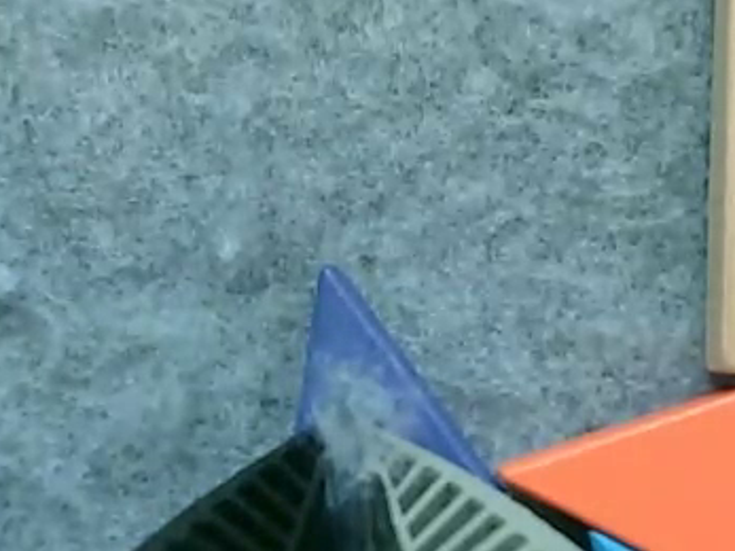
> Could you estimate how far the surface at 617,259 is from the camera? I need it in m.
0.129
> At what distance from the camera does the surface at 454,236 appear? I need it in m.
0.132
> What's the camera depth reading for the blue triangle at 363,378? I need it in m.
0.123
